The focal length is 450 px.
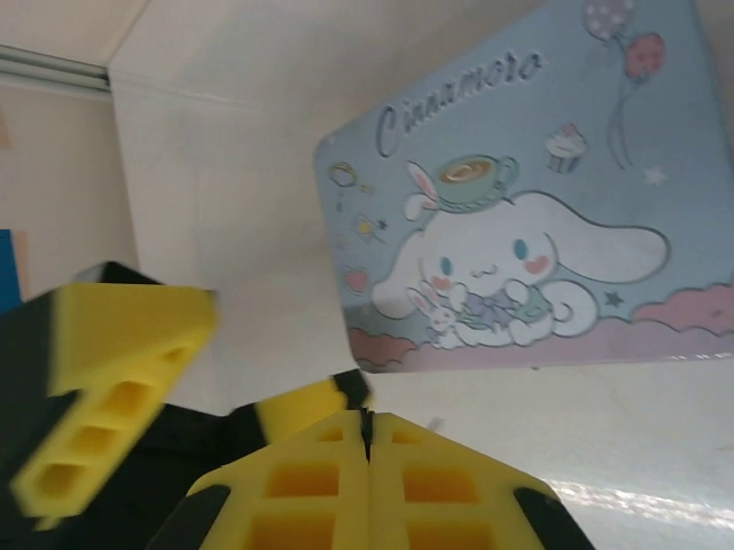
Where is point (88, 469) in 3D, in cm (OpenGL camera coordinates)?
(-6.8, -4.8, -10.9)

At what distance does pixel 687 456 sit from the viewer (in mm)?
205

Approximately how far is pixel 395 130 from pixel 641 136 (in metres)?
0.102

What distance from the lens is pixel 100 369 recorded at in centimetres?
10.0

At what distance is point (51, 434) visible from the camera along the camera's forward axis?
0.098 metres

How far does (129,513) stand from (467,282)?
0.149m

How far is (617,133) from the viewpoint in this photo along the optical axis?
14.6cm

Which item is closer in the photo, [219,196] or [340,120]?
[340,120]

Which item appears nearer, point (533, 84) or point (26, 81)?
point (533, 84)

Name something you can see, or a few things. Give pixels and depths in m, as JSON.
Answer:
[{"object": "tin box lid", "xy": [516, 229], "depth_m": 0.173}]

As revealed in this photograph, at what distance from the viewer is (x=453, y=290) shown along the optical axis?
196 millimetres

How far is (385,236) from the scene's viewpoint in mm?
219

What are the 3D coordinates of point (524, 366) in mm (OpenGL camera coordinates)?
(63, -36, -177)

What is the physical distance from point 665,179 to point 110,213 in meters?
0.741

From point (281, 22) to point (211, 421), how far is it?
322 millimetres

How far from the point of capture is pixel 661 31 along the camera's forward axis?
0.135 metres

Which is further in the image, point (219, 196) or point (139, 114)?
point (139, 114)

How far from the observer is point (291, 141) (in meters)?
0.377
